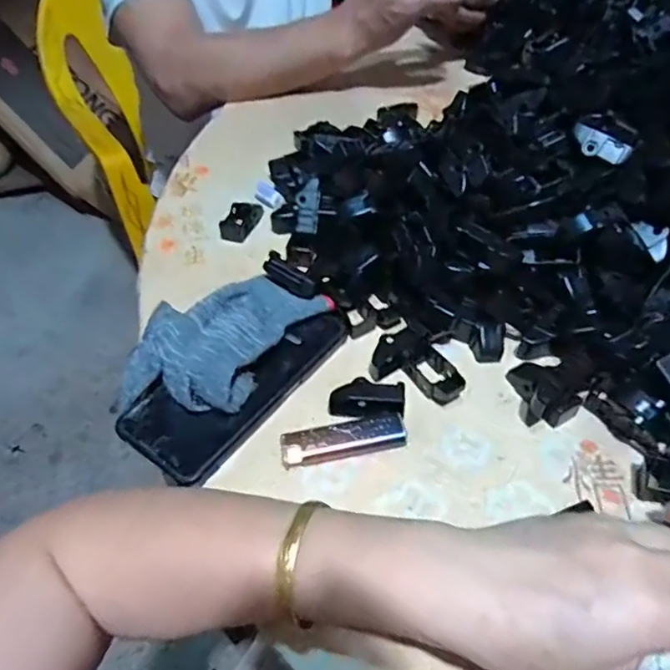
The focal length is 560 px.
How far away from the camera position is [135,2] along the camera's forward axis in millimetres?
722

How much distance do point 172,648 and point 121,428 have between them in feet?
2.685

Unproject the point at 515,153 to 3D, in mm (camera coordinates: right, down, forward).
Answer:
(132, -133, 422)

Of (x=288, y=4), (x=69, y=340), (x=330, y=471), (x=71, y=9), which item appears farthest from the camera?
(x=69, y=340)

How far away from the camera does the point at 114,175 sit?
42.87 inches

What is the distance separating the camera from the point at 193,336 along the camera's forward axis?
14.83 inches

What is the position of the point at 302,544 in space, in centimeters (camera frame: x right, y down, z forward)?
(-1.5, 9.3, 24.5)

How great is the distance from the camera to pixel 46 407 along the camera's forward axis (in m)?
1.445

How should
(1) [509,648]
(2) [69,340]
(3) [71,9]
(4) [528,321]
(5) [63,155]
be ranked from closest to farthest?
(1) [509,648]
(4) [528,321]
(3) [71,9]
(2) [69,340]
(5) [63,155]

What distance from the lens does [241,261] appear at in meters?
0.499

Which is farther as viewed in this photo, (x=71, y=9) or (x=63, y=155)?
(x=63, y=155)

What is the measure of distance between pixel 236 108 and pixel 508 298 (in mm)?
439

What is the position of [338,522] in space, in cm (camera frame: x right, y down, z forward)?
(0.2, 8.6, 25.5)

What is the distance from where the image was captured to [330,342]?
0.412 meters

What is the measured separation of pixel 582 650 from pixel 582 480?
0.150 metres

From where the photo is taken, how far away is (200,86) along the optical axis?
701mm

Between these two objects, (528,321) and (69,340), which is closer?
(528,321)

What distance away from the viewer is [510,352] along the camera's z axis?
40.7 cm

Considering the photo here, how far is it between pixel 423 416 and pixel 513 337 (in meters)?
0.098

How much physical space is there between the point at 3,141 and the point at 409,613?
2505mm

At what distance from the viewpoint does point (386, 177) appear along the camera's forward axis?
1.443 feet

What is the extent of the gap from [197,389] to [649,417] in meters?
0.279

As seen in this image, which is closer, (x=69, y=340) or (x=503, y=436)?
(x=503, y=436)
